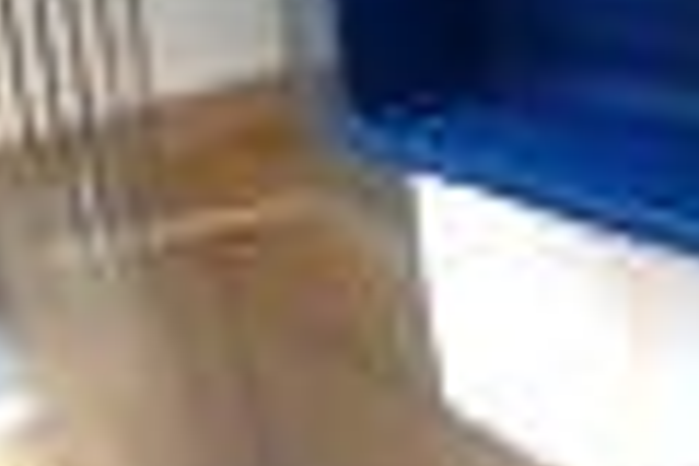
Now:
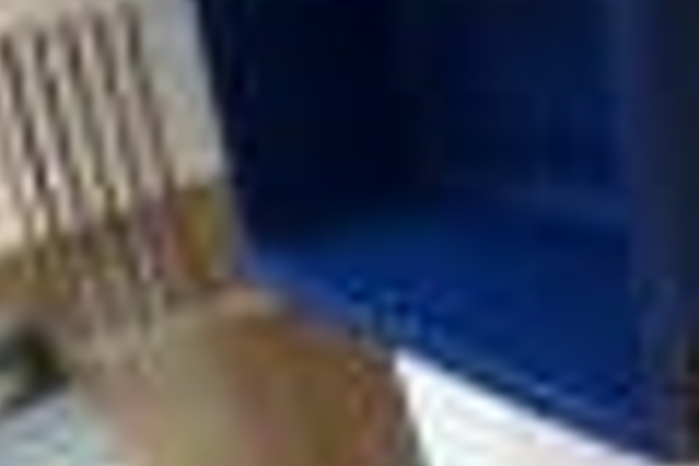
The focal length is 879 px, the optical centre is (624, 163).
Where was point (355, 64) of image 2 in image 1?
out of view
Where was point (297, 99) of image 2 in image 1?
out of view
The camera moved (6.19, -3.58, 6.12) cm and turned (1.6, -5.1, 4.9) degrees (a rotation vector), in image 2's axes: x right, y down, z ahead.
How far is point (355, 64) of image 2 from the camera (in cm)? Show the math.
Same point in image 1: out of view, so can't triangulate
Depth by eye ≈ 37.2 cm
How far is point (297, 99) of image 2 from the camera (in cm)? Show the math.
Same point in image 1: out of view, so can't triangulate
Depth by eye ≈ 35.6 cm
